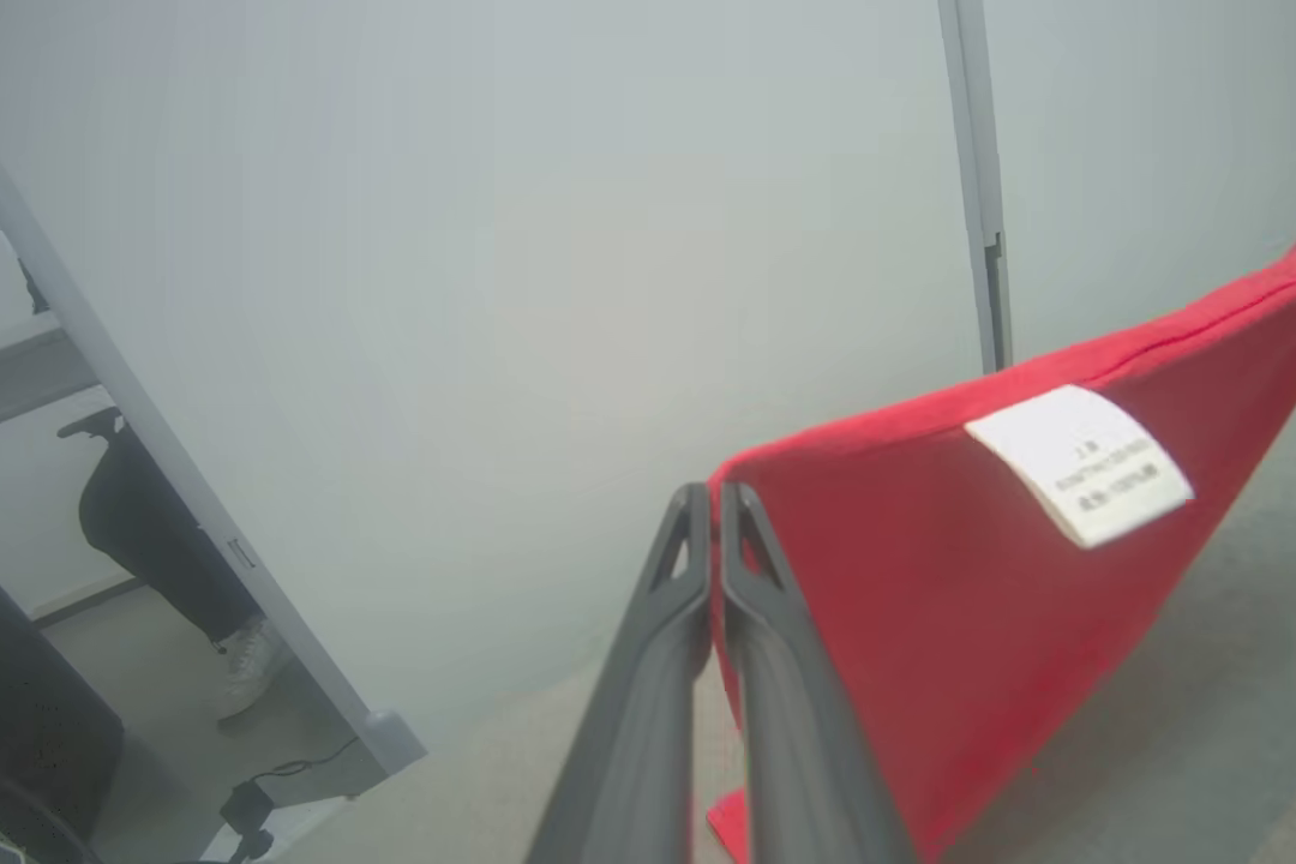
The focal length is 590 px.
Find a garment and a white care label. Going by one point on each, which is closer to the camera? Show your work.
Garment: pixel (141, 529), depth ≈ 116.1 cm
White care label: pixel (1105, 481), depth ≈ 9.6 cm
Comparison: 9.6 < 116.1
Closer: white care label
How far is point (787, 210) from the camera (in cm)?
70.1
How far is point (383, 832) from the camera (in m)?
0.392
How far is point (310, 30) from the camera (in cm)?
46.7
